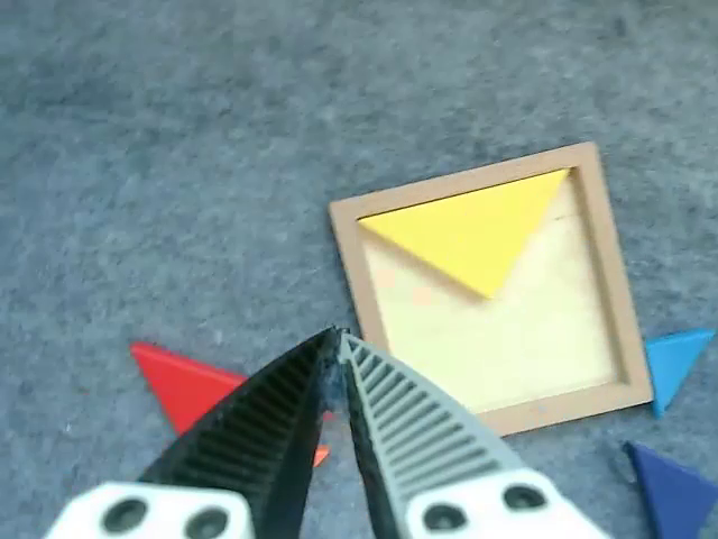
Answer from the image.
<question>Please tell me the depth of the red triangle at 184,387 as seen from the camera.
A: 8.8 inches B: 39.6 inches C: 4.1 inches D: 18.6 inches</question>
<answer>A: 8.8 inches</answer>
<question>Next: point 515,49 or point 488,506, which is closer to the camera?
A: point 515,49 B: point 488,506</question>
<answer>B: point 488,506</answer>
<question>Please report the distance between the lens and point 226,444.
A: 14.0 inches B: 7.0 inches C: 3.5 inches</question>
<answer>C: 3.5 inches</answer>
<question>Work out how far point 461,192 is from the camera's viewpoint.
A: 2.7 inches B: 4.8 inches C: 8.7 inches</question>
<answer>C: 8.7 inches</answer>
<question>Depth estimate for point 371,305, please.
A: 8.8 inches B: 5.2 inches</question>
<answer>A: 8.8 inches</answer>
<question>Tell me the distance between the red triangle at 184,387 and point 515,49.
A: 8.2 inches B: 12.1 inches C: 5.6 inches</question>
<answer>A: 8.2 inches</answer>
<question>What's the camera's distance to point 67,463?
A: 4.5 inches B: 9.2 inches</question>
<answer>B: 9.2 inches</answer>
